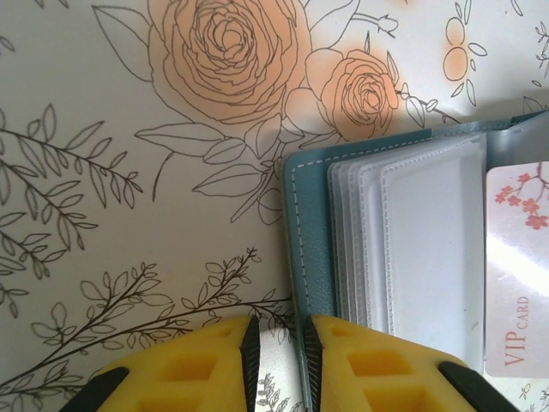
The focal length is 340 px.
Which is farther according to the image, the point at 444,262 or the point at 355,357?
the point at 444,262

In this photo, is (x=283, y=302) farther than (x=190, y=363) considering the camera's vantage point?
Yes

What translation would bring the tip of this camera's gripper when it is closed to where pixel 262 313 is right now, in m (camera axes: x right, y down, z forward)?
(-0.006, -0.004, 0.001)

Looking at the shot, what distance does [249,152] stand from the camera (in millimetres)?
85

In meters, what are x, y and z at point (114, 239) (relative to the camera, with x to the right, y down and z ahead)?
(-0.036, 0.007, 0.073)

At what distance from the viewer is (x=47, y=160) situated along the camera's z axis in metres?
0.065

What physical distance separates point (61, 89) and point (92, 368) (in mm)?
61

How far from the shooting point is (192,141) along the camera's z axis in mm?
78

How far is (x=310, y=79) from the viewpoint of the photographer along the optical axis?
8.9 cm

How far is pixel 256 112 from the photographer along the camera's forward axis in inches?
3.29

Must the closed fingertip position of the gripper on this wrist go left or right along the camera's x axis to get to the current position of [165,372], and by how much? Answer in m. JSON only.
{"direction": "left", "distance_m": 0.025}

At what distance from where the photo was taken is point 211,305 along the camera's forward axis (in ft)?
0.285

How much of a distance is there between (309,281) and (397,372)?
1.24 inches

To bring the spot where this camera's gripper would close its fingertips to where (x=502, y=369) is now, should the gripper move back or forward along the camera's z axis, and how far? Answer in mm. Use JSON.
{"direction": "forward", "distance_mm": 35}

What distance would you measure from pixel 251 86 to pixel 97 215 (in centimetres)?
4.6

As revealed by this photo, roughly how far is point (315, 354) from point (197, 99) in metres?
0.067

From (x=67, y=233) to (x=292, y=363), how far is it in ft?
0.240

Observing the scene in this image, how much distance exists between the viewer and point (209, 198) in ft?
0.269

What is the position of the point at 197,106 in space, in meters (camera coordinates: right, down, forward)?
(-0.018, -0.023, 0.077)

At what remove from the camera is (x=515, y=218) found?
0.359ft

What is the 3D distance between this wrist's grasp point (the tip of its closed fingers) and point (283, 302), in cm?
0.7

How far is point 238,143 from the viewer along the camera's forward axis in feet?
0.272

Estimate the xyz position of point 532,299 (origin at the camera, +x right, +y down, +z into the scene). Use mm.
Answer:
(91, 33, 118)

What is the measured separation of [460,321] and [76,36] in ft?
0.445

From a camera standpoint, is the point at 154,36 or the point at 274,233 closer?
the point at 154,36
